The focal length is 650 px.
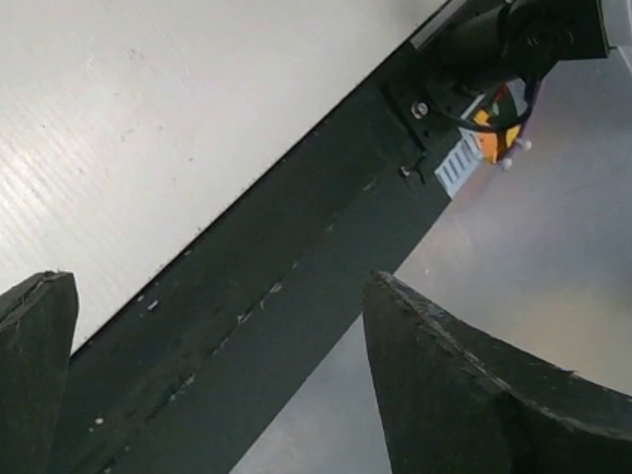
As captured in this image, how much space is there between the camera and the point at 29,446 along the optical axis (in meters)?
0.112

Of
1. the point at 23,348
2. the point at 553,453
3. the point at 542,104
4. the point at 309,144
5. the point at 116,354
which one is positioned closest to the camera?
the point at 553,453

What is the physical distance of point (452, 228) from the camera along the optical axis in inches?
22.81

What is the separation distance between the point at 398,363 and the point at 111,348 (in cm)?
29.8

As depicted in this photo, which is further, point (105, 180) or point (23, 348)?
point (105, 180)

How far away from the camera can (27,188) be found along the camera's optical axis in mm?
358

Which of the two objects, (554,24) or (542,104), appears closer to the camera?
(554,24)

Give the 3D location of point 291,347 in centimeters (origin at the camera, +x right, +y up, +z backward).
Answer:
(-1.9, -7.7, -46.5)

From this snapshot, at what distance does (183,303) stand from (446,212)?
26.1 cm

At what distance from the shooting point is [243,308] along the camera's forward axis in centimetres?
44.4

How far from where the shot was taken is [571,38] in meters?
0.494

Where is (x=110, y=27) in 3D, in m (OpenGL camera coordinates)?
(-0.132, 0.134, -0.397)

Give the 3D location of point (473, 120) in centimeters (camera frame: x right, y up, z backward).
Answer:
(13.8, 10.4, -60.1)

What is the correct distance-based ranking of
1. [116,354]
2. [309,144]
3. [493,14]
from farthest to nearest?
[493,14], [309,144], [116,354]

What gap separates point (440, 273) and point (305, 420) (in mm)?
178

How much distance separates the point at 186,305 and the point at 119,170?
9.7cm

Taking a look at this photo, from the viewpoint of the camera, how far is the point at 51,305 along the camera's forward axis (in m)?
0.124

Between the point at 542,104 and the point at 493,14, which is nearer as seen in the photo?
the point at 493,14

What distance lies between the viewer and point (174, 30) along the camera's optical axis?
1.398ft

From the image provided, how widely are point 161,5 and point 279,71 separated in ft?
0.332

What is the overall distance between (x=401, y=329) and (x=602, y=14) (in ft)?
1.410

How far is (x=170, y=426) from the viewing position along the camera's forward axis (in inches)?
15.86

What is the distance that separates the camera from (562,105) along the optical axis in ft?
2.291
